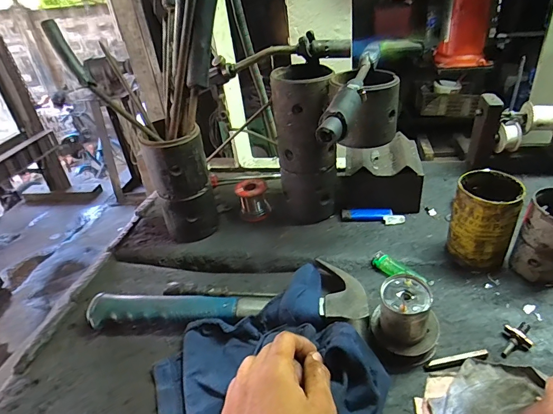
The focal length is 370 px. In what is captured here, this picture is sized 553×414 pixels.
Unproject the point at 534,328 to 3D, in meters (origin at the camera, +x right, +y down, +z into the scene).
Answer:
(0.295, 0.139, 0.403)

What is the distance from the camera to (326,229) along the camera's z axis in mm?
582

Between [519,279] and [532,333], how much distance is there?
0.244 feet

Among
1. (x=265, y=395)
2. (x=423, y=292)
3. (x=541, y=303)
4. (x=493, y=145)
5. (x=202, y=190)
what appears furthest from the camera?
(x=493, y=145)

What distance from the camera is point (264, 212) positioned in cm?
63.4

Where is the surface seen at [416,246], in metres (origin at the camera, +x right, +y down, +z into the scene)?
(0.205, 0.057, 0.527)

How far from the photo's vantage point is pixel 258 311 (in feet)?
1.466

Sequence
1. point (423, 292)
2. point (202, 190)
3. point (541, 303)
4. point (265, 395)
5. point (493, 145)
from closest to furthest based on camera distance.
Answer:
point (265, 395), point (423, 292), point (541, 303), point (202, 190), point (493, 145)

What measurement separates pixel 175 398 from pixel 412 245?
0.356 metres

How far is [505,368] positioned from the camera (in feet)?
1.201

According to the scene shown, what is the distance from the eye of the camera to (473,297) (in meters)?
0.444

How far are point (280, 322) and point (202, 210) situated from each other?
0.225 metres

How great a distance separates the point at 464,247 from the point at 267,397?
0.313 metres

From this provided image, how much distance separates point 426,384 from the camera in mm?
373

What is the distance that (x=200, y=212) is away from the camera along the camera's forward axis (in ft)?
1.906

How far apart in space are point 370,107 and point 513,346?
1.019ft

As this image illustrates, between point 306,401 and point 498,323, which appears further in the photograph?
point 498,323

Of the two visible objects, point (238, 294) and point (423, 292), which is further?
point (238, 294)

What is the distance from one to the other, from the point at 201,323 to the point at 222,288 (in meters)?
0.054

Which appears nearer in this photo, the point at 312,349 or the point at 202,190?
the point at 312,349

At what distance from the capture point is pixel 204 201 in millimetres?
582

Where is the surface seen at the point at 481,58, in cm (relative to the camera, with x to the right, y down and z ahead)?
(48.1, -35.0, 81.0)

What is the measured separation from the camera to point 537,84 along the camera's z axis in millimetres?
1097
